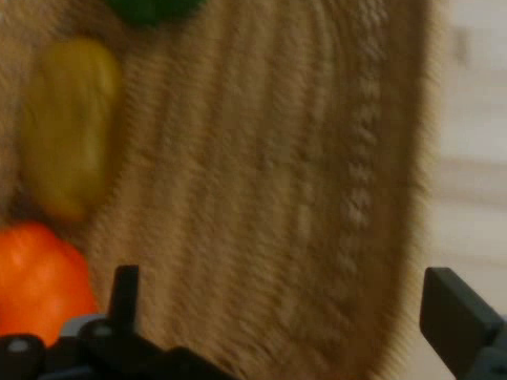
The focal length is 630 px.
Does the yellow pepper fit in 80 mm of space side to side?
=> yes
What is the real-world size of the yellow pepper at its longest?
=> approx. 93 mm
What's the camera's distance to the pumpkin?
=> approx. 298 mm
